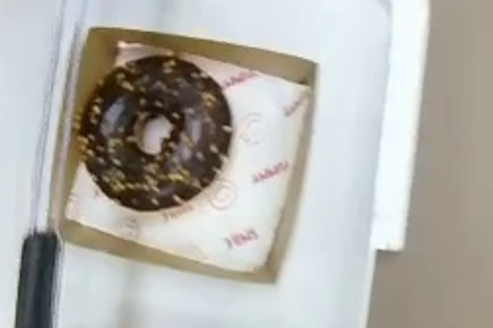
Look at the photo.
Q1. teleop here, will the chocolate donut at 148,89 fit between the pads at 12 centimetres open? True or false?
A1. true

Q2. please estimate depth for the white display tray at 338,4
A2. about 41.4 centimetres

